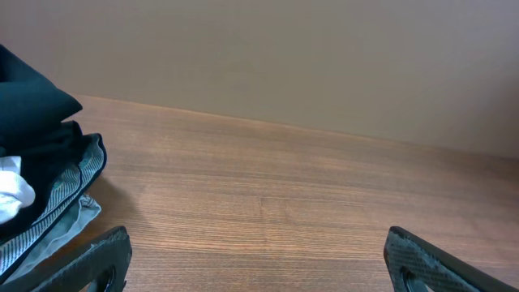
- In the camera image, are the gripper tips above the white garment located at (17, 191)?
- no
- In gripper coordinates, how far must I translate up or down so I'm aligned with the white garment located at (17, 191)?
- down 3.2 cm
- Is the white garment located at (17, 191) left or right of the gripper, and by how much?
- left 16.2 cm
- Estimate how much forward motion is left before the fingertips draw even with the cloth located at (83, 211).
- 14.9 cm
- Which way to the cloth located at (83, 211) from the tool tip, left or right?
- left
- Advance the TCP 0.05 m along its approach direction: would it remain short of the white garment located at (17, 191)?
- yes
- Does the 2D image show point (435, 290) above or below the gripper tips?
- below
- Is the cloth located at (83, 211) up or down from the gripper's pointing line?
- down
